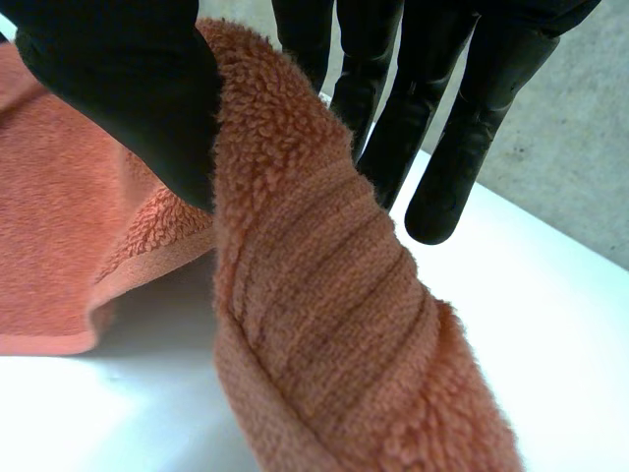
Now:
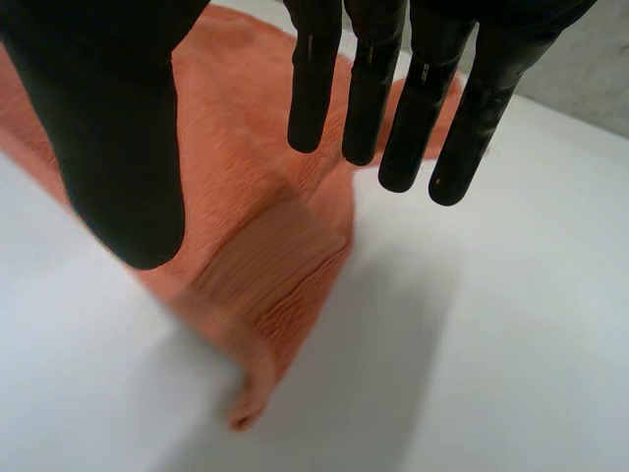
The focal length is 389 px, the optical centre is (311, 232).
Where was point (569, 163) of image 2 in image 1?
[611, 326]
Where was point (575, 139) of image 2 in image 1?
[615, 290]
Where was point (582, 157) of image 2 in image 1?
[624, 317]
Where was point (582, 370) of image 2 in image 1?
out of view
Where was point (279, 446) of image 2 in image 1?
out of view
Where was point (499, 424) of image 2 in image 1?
out of view
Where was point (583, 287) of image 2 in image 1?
out of view
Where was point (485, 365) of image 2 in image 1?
out of view
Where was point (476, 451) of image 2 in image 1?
out of view
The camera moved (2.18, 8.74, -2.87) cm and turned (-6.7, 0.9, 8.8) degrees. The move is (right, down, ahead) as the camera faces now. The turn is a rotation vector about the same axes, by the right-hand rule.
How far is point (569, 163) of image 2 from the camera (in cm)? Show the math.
Match in image 1: (611, 326)
Lens distortion: small
Corrected for the turn = (611, 326) rotated by (6.7, -0.9, -8.8) degrees = (604, 233)
Parallax in y = 233 - 163 = 70 px
Pixels from centre = 233 - 232 = 1 px
Depth = (focal length * move down - pixels from centre * move ahead) / parallax = (389 * 8.74 - 1 * (-2.87)) / 70 = (3399.86 - (-2.87)) / 70 = 3402.73 / 70 = 48.6 cm
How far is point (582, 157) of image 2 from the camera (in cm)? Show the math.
Match in image 1: (624, 317)
Lens distortion: small
Corrected for the turn = (624, 317) rotated by (6.7, -0.9, -8.8) degrees = (616, 223)
Parallax in y = 223 - 157 = 66 px
Pixels from centre = 223 - 232 = -9 px
Depth = (focal length * move down - pixels from centre * move ahead) / parallax = (389 * 8.74 - (-9) * (-2.87)) / 66 = (3399.86 - 25.83) / 66 = 3374.03 / 66 = 51.1 cm
